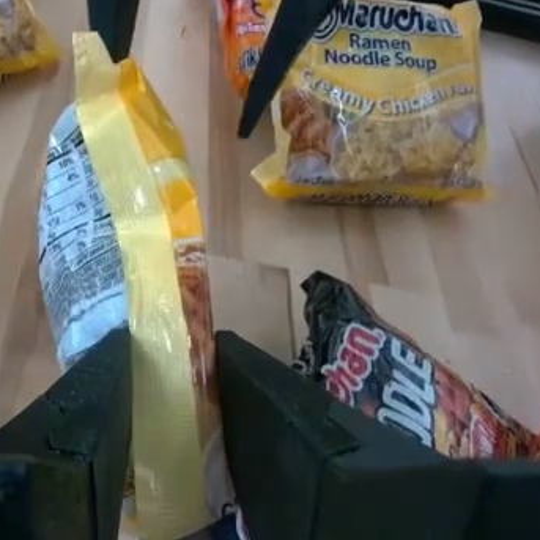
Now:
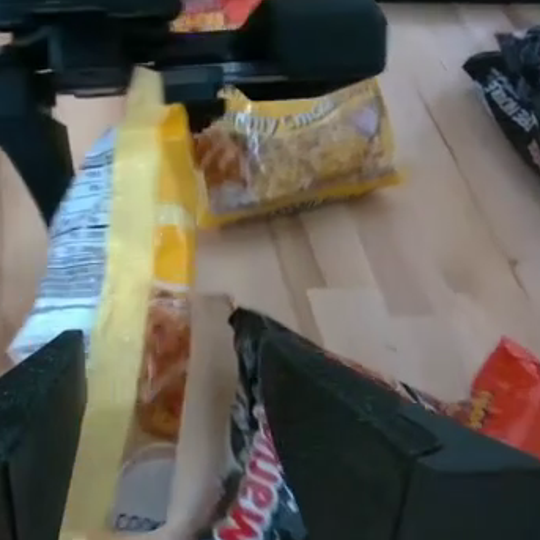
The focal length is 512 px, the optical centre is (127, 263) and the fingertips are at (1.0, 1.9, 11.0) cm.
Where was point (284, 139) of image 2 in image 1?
[377, 122]
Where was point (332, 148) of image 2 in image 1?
[425, 144]
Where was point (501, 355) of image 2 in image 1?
out of view
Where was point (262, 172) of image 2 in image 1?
[347, 151]
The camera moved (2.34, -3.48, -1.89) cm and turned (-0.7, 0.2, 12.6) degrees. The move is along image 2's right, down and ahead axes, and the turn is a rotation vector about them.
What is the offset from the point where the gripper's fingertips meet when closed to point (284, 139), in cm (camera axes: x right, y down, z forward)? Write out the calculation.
In image 1: (377, 122)
Lens distortion: small
With the camera's turn undone = (377, 122) rotated by (0.7, -0.2, -12.6) degrees = (338, 64)
Parallax in y = 64 - 139 = -75 px
Pixels from centre = 64 - 263 = -199 px
Depth = (focal length × move down - pixels from centre × move ahead) / parallax = (512 × (-3.48) - (-199) × (-1.89)) / (-75) = (-1781.76 - 376.11) / (-75) = -2157.87 / (-75) = 28.8 cm
Right of the camera = (x - centre x) × depth / focal length = (284 - 127) × 28.8 / 512 = 8.8 cm
Down from the camera = (y - centre y) × depth / focal length = (139 - 263) × 28.8 / 512 = -7.0 cm
From the fingertips = (right, down, depth) - fingertips = (8.8, -7.0, 28.8) - (1.0, 1.9, 11.0) = (7.8, -8.9, 17.8) cm
Is that point where the fingertips would close? no
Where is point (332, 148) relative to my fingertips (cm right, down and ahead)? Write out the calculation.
In image 1: (425, 144)
Lens distortion: small
With the camera's turn undone = (425, 144) rotated by (0.7, -0.2, -12.6) degrees = (390, 76)
Parallax in y = 76 - 148 = -72 px
Pixels from centre = 76 - 263 = -187 px
Depth = (focal length × move down - pixels from centre × move ahead) / parallax = (512 × (-3.48) - (-187) × (-1.89)) / (-72) = (-1781.76 - 353.43) / (-72) = -2135.19 / (-72) = 29.7 cm
Right of the camera ≈ 12.0 cm
Down from the camera ≈ -6.7 cm
From the fingertips = (right, down, depth) - fingertips = (12.0, -6.7, 29.7) - (1.0, 1.9, 11.0) = (11.0, -8.6, 18.7) cm
Is that point where the fingertips would close? no
